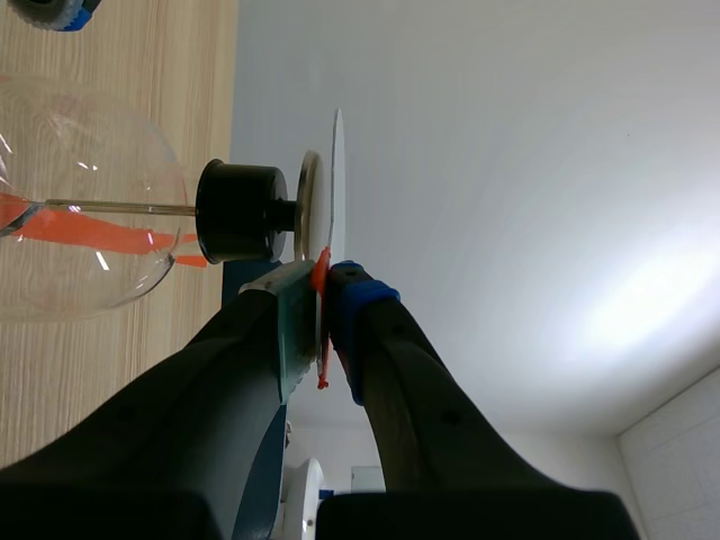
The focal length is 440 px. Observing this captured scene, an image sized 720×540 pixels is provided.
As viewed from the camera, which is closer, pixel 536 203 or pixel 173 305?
pixel 173 305

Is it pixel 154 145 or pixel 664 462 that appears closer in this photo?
pixel 154 145

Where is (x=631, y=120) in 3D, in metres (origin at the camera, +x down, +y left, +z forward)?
(-0.367, -0.664, 1.091)

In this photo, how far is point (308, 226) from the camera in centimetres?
14.5

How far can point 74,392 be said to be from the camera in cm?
26.3

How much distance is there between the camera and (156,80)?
343 millimetres

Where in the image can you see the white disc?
(335, 169)

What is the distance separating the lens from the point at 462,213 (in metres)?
1.327

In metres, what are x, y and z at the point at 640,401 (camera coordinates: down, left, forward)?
(0.693, -1.415, 2.248)

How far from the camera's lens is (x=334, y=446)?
2570 mm

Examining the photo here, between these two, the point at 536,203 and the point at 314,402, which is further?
the point at 314,402

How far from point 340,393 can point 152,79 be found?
2126mm

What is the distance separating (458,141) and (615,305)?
0.990 metres

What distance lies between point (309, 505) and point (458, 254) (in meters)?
1.538

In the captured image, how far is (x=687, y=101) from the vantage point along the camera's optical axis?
105.1 centimetres

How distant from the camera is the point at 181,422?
64mm

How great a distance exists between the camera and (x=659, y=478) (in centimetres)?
223.7

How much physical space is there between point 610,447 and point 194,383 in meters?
3.072
